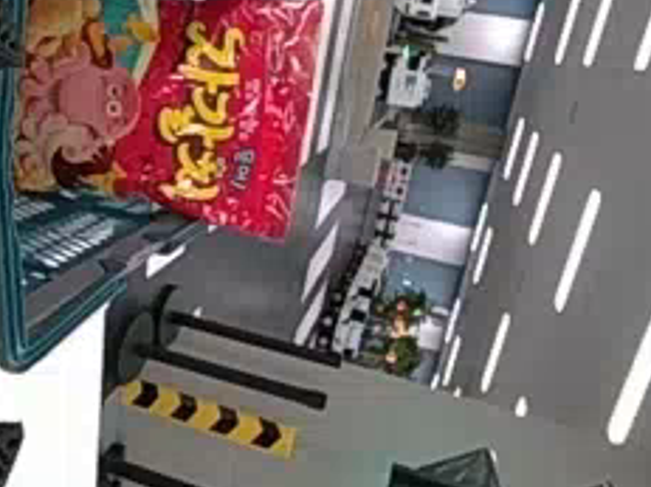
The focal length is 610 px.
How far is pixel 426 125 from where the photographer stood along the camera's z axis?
14.413 m

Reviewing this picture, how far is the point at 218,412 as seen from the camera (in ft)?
8.509

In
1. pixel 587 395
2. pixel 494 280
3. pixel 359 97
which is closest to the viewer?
pixel 587 395

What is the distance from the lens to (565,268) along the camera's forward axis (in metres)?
6.665

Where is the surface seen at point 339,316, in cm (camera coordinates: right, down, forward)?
(18.9, 114.6, 964.2)

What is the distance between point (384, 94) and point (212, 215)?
8.828m

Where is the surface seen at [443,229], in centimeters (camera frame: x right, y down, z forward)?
(276.9, -33.4, 1508.4)

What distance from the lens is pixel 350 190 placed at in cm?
966.5

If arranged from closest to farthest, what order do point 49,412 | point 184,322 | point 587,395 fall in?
point 49,412, point 184,322, point 587,395

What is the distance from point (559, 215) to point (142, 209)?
754.6cm

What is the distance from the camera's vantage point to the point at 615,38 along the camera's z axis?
6.913 metres

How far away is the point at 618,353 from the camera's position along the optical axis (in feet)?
15.222

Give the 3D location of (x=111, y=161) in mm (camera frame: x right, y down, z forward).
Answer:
(-148, -56, 407)

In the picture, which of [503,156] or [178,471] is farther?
[503,156]

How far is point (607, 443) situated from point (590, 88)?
17.943 feet

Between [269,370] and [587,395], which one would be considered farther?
[587,395]

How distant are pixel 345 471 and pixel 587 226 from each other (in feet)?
14.655

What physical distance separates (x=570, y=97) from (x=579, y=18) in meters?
1.573

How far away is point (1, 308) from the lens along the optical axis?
0.238 metres

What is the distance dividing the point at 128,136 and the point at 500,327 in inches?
363.50

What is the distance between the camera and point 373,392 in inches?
120.04

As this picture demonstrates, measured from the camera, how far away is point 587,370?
520.8 centimetres

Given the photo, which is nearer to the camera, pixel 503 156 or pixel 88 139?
pixel 88 139
